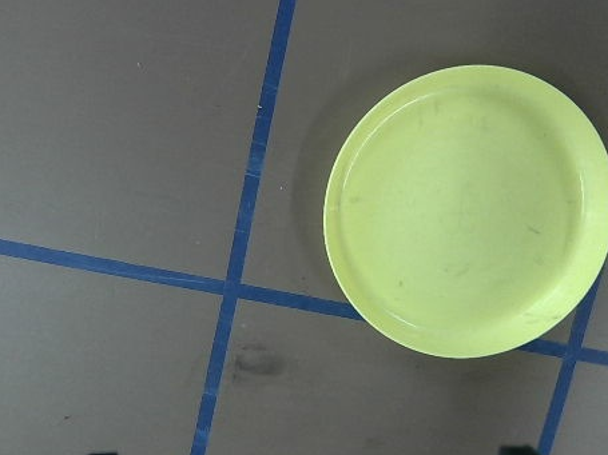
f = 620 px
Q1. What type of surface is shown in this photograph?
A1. It is a flat, dark grey surface marked with a grid of blue lines.

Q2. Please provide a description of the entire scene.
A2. A round, yellow-green plate rests on the right side of a dark grey surface. Blue lines cross the surface to form a grid, and a dark smudge is visible below the plate and to its left. The left side of the surface is otherwise empty.

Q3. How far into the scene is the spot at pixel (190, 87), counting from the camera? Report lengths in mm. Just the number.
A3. 384

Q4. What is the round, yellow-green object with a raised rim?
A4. A shallow plate

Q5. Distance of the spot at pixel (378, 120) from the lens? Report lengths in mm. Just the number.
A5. 392

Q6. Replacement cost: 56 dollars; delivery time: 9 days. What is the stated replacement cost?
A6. The stated replacement cost is 56 dollars.

